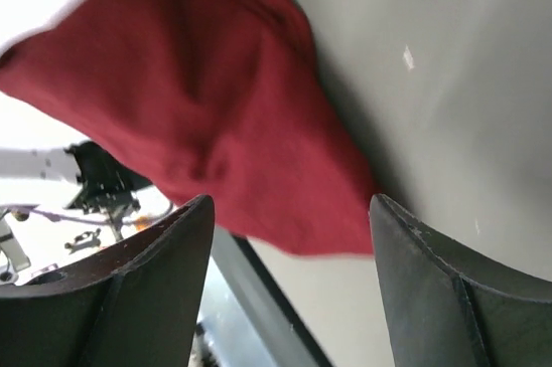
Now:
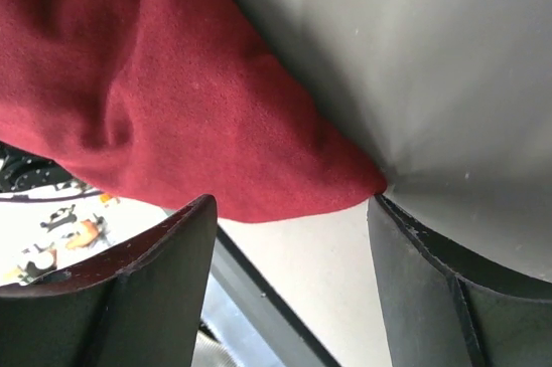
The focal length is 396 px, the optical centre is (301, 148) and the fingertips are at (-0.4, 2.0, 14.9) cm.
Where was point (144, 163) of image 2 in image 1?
[233, 195]
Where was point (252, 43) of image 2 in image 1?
[331, 119]
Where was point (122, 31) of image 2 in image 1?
[240, 100]
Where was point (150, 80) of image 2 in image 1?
[254, 136]
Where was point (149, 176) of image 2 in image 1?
[234, 205]
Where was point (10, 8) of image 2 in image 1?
[170, 77]
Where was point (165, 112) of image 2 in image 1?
[261, 160]
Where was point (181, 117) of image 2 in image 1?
[272, 165]
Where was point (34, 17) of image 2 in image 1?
[183, 85]
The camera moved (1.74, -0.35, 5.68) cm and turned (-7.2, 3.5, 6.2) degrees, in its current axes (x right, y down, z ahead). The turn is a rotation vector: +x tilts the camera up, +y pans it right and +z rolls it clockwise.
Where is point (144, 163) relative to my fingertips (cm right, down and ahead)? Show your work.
Same point in image 1: (233, 195)
Lens distortion: small
With the camera's turn undone = (233, 195) rotated by (7.2, -3.5, -6.2) degrees = (211, 154)
Parallax in x = 211 - 144 = 67 px
Pixels from centre = 211 - 301 = -90 px
Depth = (focal length · move right - pixels from centre · move ahead) / parallax = (396 · 1.74 - (-90) · 5.68) / 67 = (689.04 - (-511.2)) / 67 = 1200.24 / 67 = 17.9 cm
Right of the camera = (x - centre x) · depth / focal length = (144 - 301) · 17.9 / 396 = -7.1 cm
Down from the camera = (y - centre y) · depth / focal length = (163 - 148) · 17.9 / 396 = 0.7 cm
From the fingertips = (right, down, depth) - fingertips = (-7.1, 0.7, 17.9) - (-0.4, 2.0, 14.9) = (-6.7, -1.3, 3.0) cm
Would closing now pinch that exact spot? no
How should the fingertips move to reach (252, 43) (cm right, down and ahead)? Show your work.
Same point in image 1: (331, 119)
Lens distortion: small
With the camera's turn undone = (331, 119) rotated by (7.2, -3.5, -6.2) degrees = (301, 67)
Parallax in x = 301 - 252 = 49 px
Pixels from centre = 301 - 301 = 0 px
Depth = (focal length · move right - pixels from centre · move ahead) / parallax = (396 · 1.74 - 0 · 5.68) / 49 = (689.04 - 0) / 49 = 689.04 / 49 = 14.1 cm
Right of the camera = (x - centre x) · depth / focal length = (252 - 301) · 14.1 / 396 = -1.7 cm
Down from the camera = (y - centre y) · depth / focal length = (43 - 148) · 14.1 / 396 = -3.7 cm
From the fingertips = (right, down, depth) - fingertips = (-1.7, -3.7, 14.1) - (-0.4, 2.0, 14.9) = (-1.3, -5.7, -0.8) cm
Would closing now pinch that exact spot? no
